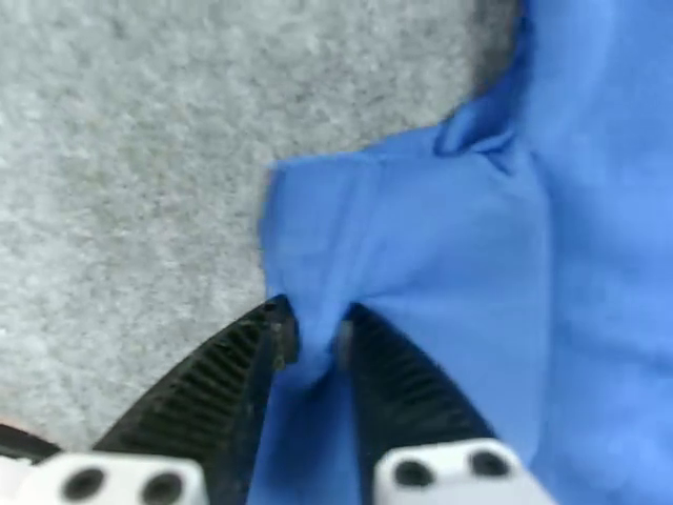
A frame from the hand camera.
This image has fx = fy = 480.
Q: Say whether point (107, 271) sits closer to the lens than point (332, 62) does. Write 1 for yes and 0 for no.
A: 0
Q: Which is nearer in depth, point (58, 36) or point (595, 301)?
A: point (58, 36)
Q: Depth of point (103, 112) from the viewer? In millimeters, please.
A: 96
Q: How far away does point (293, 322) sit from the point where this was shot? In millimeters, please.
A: 118
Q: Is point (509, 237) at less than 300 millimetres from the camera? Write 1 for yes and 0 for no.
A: 1
